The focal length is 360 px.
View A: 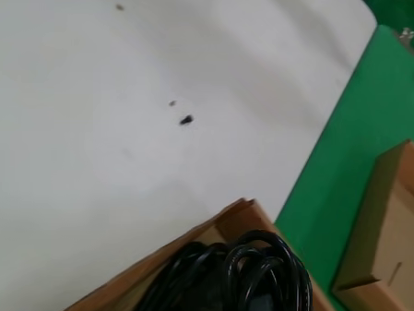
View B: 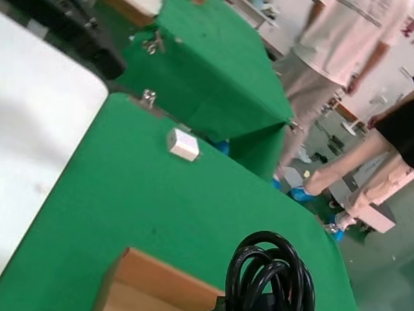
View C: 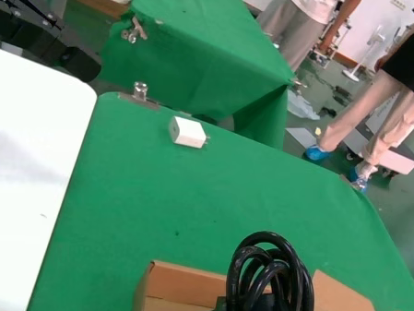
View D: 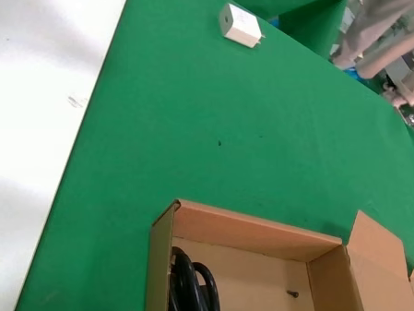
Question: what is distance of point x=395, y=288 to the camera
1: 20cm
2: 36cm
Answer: 2: 36cm

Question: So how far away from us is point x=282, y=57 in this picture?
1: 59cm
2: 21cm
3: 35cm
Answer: 1: 59cm

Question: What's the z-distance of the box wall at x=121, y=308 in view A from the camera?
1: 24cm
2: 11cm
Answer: 1: 24cm

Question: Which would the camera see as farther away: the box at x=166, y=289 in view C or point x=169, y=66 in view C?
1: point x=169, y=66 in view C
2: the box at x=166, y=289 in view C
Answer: 1: point x=169, y=66 in view C

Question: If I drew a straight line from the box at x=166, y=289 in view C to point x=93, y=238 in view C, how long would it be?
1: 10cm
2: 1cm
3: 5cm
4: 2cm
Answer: 1: 10cm

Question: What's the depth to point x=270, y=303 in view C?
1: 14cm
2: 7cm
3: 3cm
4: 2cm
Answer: 1: 14cm

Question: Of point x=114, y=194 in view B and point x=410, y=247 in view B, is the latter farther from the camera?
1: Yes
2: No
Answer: 1: Yes

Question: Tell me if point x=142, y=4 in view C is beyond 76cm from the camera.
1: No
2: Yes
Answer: 2: Yes

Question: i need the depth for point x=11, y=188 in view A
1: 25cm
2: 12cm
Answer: 1: 25cm

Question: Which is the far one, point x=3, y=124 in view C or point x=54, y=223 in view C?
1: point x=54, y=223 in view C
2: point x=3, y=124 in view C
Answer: 2: point x=3, y=124 in view C

